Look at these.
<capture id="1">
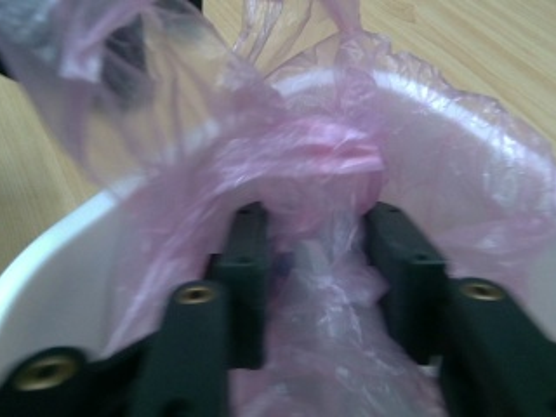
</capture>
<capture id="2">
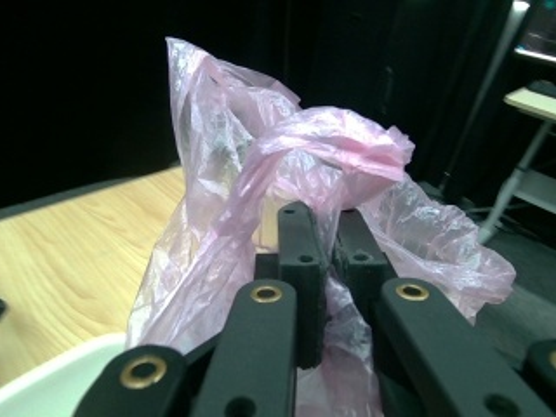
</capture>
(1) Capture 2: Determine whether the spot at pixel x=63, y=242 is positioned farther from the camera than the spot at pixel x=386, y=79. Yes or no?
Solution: No
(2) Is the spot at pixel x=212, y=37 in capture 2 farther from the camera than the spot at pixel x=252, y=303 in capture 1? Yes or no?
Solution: Yes
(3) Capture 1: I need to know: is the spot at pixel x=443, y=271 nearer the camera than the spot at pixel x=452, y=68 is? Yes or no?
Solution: Yes
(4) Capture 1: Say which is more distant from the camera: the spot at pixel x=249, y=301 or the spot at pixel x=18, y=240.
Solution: The spot at pixel x=18, y=240
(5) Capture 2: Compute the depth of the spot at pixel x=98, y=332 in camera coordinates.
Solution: 43 centimeters
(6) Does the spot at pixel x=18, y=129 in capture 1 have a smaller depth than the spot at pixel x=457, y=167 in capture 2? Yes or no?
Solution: Yes
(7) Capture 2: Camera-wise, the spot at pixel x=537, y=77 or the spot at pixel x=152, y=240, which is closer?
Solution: The spot at pixel x=152, y=240
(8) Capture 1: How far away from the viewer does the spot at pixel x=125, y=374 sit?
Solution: 6 centimeters
